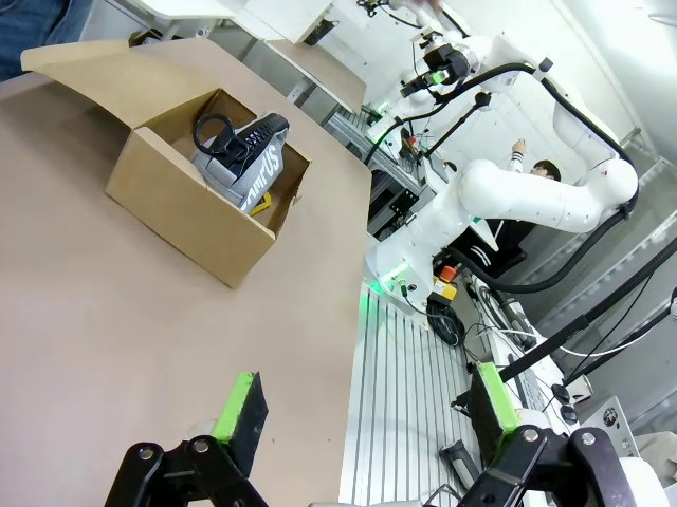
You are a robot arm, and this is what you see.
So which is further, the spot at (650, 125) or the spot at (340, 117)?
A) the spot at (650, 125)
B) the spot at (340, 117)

A) the spot at (650, 125)

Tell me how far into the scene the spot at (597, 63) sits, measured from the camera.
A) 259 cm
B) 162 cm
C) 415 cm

A) 259 cm

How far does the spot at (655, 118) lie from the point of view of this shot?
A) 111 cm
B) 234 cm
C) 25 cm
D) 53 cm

B) 234 cm

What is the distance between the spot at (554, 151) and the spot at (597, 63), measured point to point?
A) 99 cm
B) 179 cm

A) 99 cm

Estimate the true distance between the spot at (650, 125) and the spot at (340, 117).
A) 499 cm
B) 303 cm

B) 303 cm

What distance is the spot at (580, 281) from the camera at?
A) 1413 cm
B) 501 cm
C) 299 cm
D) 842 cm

C) 299 cm

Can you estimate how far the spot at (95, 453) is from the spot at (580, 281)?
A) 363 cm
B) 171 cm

A) 363 cm

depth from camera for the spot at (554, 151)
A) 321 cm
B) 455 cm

A) 321 cm

